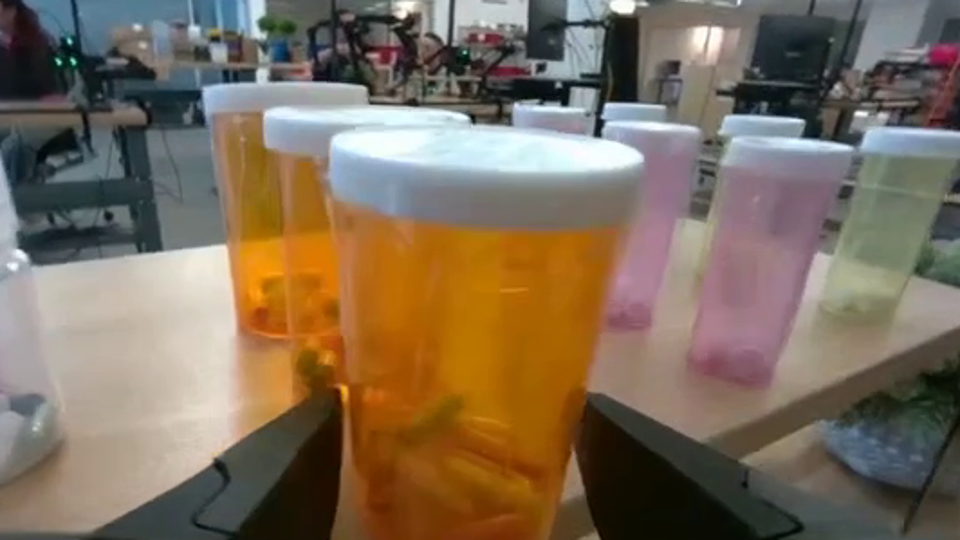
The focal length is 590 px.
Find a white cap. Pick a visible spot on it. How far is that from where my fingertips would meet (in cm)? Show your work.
Where the fingertips would meet: at (471, 422), depth: about 11.0 cm
White cap: at (488, 177), depth: about 7.0 cm
Ahead = object depth - fingertip depth = 7.0 - 11.0 = -4.0 cm
Right of the fingertips: about -0.2 cm
Down from the fingertips: about -3.6 cm
Total distance = sqrt(ahead^2 + right^2 + down^2) = sqrt((-4.0)^2 + (-0.2)^2 + (-3.6)^2) = 5.4 cm
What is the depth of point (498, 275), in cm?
7.7
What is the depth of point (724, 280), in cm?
15.6
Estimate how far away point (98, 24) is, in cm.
336.0
